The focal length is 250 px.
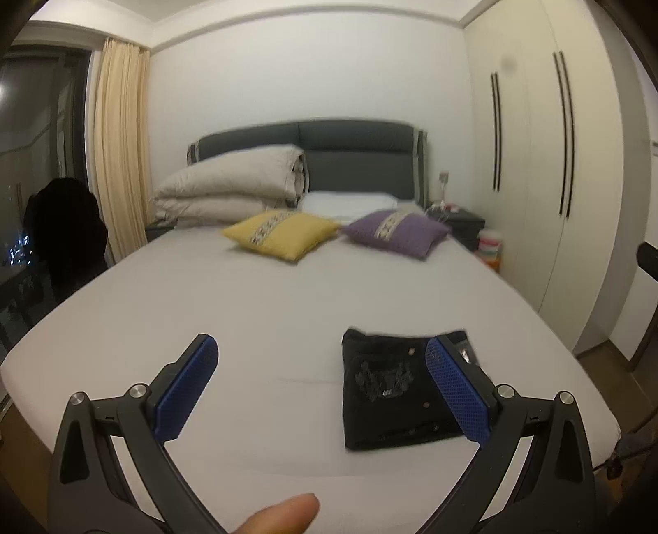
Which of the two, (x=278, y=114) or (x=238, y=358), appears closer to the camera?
(x=238, y=358)

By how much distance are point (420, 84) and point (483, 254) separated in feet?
5.144

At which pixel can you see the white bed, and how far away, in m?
(267, 312), 0.678 m

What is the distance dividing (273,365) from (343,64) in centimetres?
230.3

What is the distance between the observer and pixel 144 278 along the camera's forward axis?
900 millimetres

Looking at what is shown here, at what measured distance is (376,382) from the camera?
40.7 cm

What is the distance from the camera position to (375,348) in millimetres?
485

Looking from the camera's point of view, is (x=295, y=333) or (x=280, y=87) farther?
(x=280, y=87)

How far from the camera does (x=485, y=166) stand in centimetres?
177.7

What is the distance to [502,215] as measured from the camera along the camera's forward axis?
163.5 centimetres

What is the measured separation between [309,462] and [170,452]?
0.770 ft

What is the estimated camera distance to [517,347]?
0.468 metres

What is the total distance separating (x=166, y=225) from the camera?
6.500ft

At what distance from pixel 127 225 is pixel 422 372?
8.334 feet

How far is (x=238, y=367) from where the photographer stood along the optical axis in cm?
49.2

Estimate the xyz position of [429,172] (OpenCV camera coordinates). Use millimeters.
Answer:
(962, -866, 2037)

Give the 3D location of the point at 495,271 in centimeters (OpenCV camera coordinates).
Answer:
(140.1, 2.8, 170.9)

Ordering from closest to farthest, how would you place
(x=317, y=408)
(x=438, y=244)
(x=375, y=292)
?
(x=317, y=408), (x=375, y=292), (x=438, y=244)
